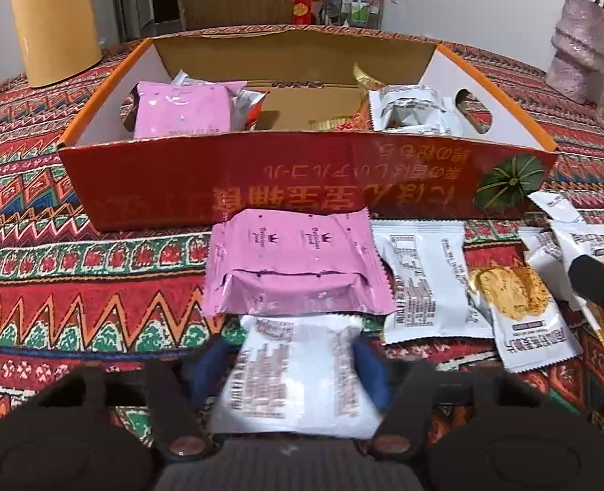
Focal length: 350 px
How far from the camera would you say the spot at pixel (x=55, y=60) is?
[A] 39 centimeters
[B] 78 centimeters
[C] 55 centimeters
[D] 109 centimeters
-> A
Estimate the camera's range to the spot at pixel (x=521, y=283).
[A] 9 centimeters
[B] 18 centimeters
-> B
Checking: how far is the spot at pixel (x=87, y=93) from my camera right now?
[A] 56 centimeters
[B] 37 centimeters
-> B
